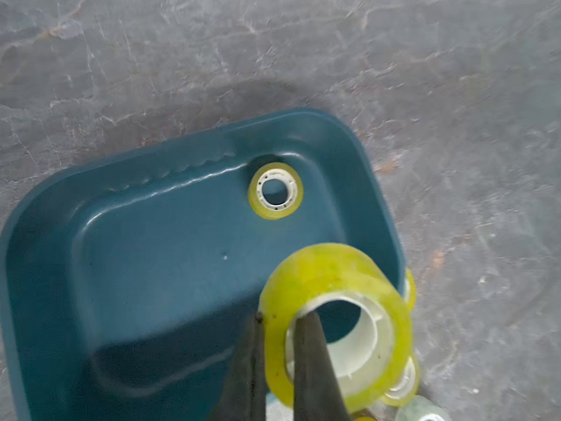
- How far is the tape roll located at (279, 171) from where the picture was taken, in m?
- 0.260 m.
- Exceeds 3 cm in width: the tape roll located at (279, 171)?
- yep
